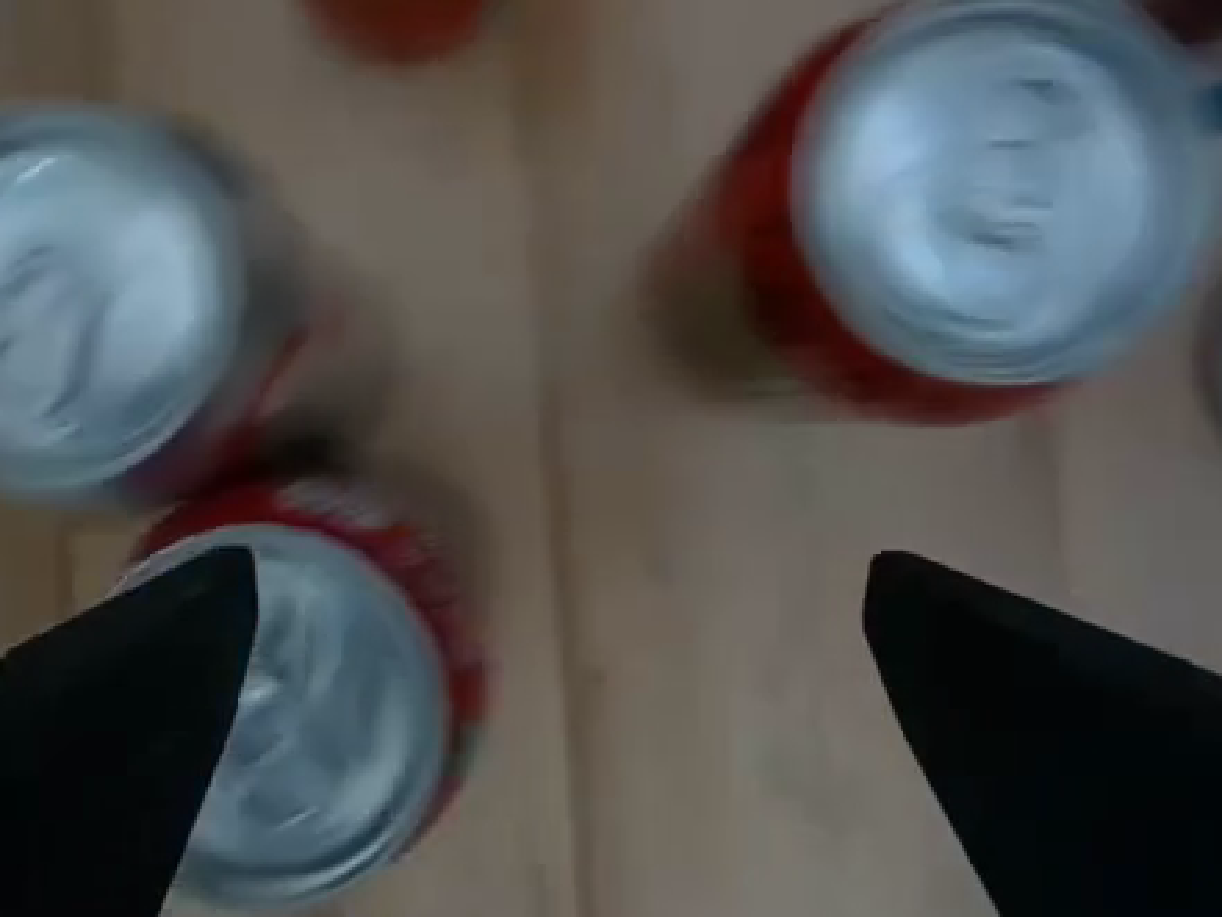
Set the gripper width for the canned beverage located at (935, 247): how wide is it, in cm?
6 cm.

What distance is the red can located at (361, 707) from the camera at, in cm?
12 cm.

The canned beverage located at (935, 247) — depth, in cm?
12 cm.

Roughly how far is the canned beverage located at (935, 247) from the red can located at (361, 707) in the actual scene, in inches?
4 in.

